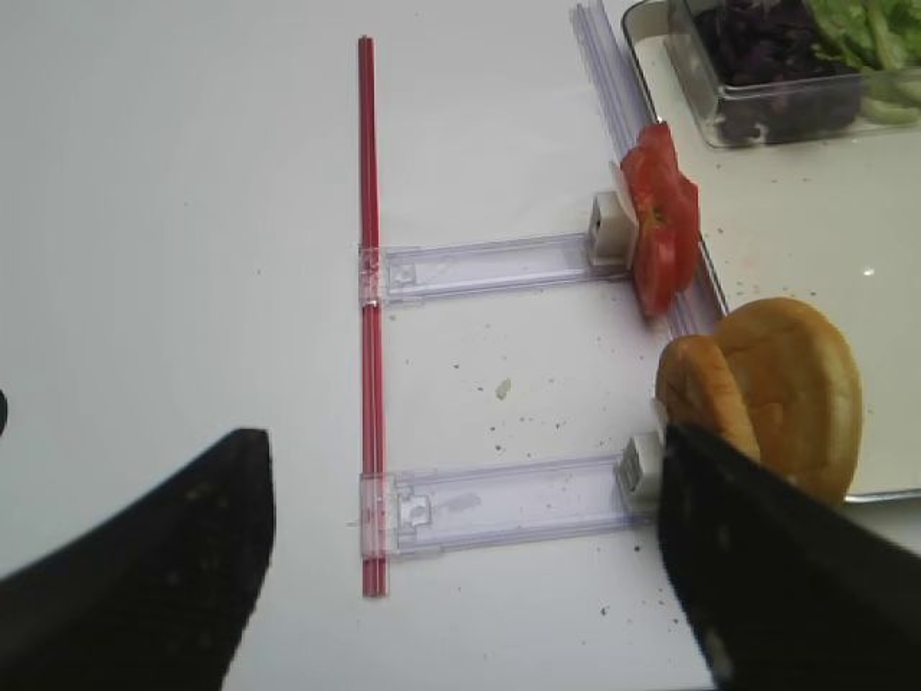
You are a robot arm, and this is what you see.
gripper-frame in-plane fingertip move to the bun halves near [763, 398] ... 122 millimetres to the right and 66 millimetres down
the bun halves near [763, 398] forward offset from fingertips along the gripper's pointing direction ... 150 millimetres
